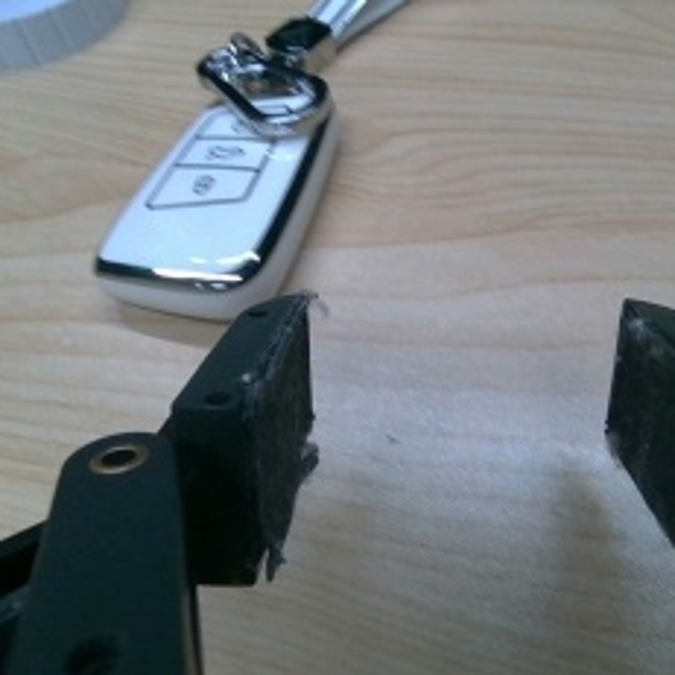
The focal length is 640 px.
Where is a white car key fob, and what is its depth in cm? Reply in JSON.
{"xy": [200, 249], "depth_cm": 13.2}
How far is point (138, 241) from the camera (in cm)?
13.5
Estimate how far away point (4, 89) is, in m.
0.191
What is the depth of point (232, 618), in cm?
10.7
